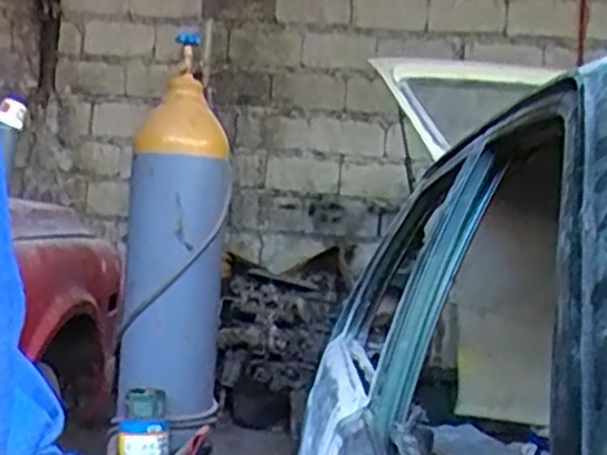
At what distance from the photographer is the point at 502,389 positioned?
1526 mm

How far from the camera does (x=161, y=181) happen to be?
5.780 feet

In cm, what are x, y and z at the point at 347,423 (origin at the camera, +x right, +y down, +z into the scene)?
(5.6, 24.7, 104.1)

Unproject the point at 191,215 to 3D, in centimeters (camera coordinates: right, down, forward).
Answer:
(-23.9, -2.5, 176.7)

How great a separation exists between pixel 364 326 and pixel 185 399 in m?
0.44

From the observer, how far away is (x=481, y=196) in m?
1.05

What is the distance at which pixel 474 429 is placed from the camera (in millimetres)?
2533

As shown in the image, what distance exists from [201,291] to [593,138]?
134.4cm

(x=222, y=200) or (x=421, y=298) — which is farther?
(x=222, y=200)

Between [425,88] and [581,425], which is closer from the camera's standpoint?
[581,425]

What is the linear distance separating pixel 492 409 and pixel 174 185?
31.19 inches

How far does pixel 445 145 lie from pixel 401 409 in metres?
0.82

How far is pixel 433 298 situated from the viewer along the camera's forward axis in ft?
3.62

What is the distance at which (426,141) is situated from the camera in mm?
1856

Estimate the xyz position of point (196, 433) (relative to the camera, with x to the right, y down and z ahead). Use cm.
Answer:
(-22.8, 44.0, 177.2)

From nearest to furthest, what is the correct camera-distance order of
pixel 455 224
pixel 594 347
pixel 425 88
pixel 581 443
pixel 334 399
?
pixel 581 443 < pixel 594 347 < pixel 455 224 < pixel 334 399 < pixel 425 88

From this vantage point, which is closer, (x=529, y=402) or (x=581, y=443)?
(x=581, y=443)

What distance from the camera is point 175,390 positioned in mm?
1756

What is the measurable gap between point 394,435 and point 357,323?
93.8 centimetres

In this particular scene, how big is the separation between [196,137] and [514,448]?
1.31 metres

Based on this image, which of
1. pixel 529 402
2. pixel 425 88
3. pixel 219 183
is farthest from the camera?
pixel 425 88

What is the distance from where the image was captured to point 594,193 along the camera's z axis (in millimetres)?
525

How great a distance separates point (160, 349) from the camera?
5.754 ft
